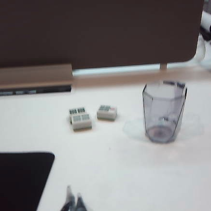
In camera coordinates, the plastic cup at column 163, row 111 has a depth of 0.406 metres.
